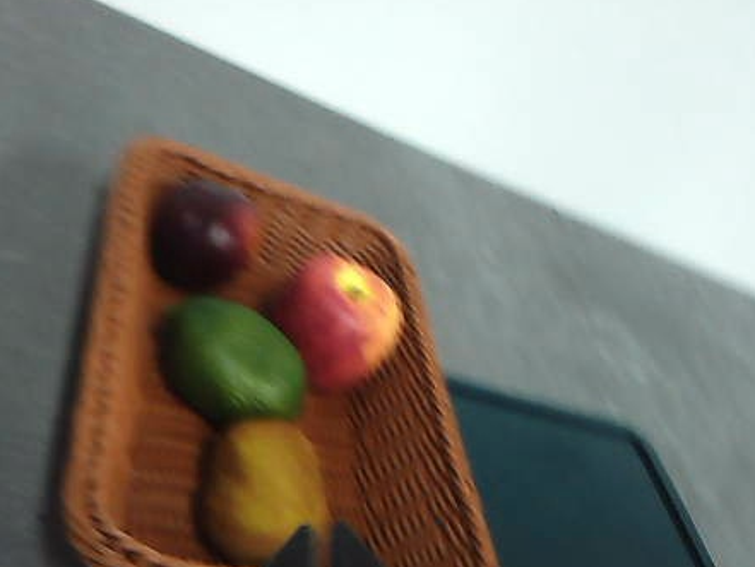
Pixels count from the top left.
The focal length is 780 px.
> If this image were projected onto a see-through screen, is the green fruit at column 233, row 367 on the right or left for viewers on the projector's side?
Left
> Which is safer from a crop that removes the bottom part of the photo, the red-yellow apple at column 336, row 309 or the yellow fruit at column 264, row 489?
The red-yellow apple
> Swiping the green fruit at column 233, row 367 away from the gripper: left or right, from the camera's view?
Left
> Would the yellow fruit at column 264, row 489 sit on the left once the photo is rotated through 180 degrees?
No
